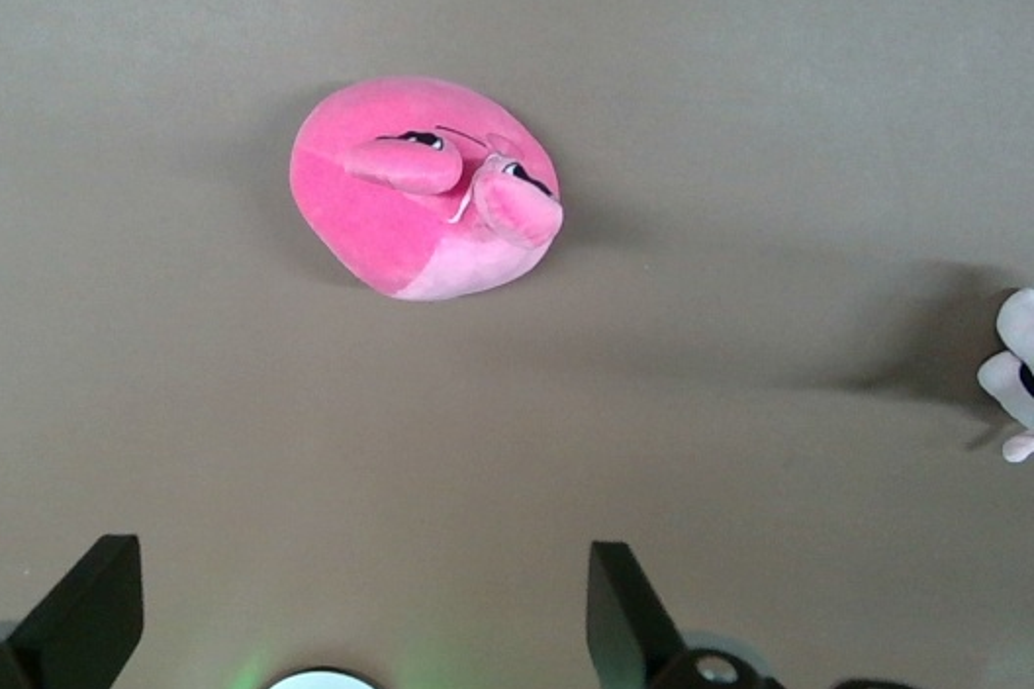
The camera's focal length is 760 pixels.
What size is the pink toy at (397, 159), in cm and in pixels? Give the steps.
Actual size ≈ 16.7 cm
Opposite edges: (332, 94), (515, 277)
Size in pixels = sqrt((515 - 332)^2 + (277 - 94)^2) = 259 px
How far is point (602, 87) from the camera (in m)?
0.56
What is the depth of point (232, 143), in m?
0.57
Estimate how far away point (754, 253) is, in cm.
58.6
